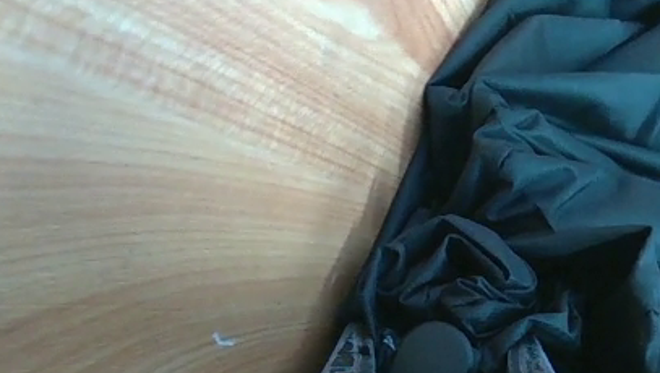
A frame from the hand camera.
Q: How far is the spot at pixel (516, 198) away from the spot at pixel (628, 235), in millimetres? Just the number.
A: 26
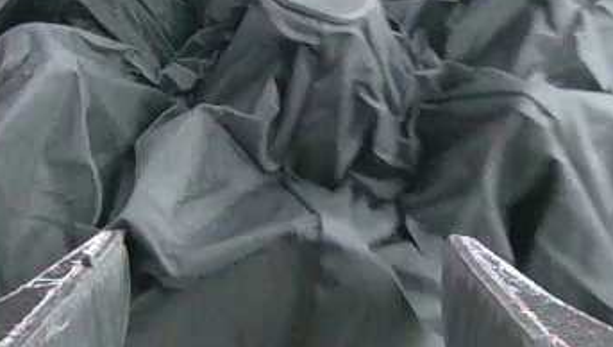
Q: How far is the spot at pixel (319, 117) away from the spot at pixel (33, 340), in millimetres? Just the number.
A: 85
